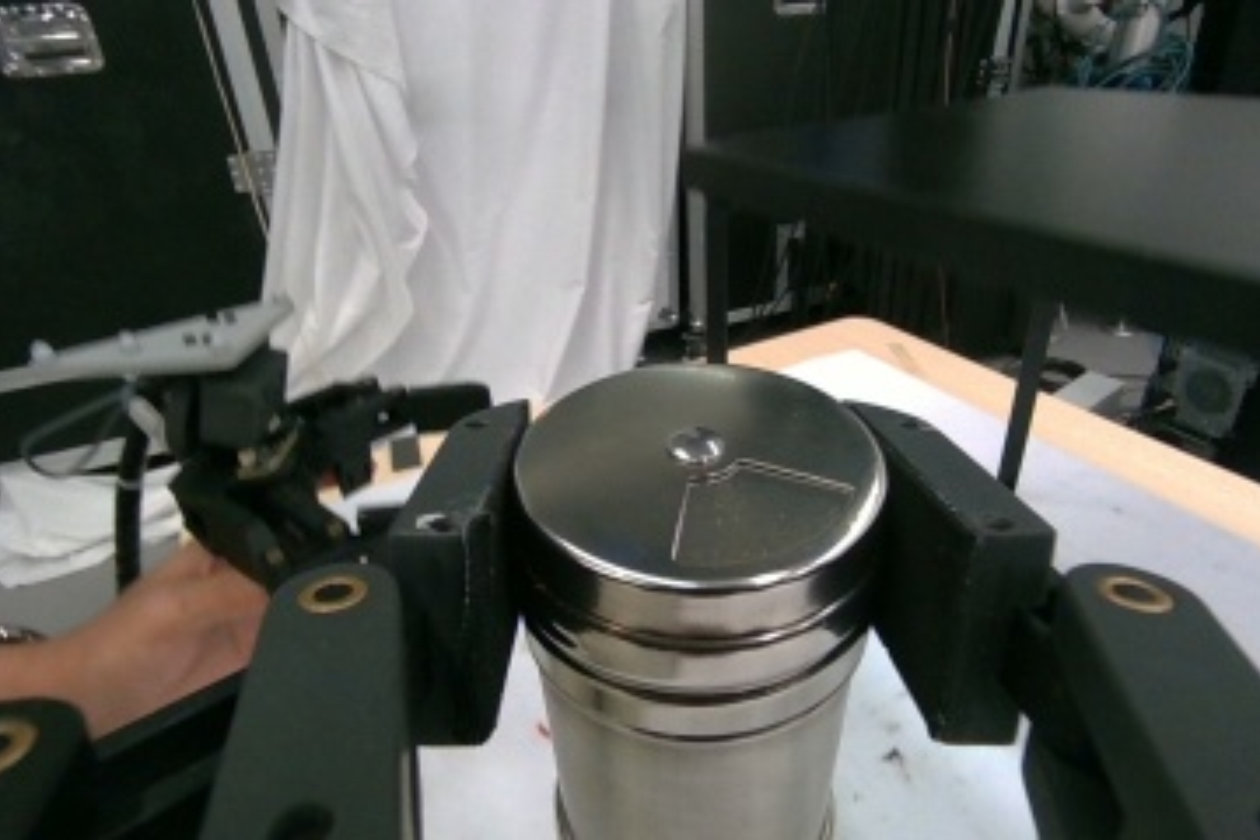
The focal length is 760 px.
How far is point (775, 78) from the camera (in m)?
1.896
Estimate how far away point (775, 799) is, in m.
0.085
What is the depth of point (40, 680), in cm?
28.5
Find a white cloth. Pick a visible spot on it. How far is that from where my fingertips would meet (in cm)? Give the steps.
Where the fingertips would meet: pixel (675, 462), depth ≈ 11.2 cm
White cloth: pixel (453, 173), depth ≈ 164.5 cm
Forward = object depth - fingertip depth = 164.5 - 11.2 = 153.3 cm
Right of the fingertips ≈ -36.0 cm
Down from the fingertips ≈ -53.6 cm
Straight-line distance = √(forward² + right² + down²) = √(153.3² + (-36.0)² + (-53.6)²) = 166.3 cm
